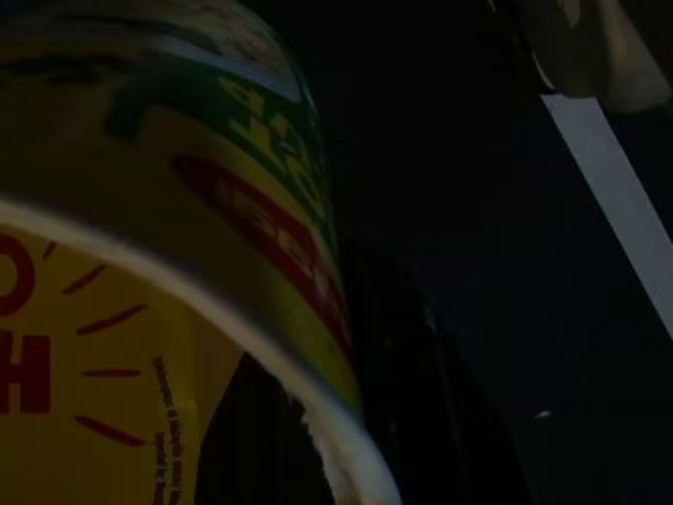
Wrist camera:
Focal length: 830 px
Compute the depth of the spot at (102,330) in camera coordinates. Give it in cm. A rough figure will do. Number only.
13
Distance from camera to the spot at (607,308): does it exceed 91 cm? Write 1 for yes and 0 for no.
0
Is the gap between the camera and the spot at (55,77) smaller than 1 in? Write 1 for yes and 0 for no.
0
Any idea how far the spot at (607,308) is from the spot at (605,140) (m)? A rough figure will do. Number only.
0.15
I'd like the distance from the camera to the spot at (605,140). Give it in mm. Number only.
614
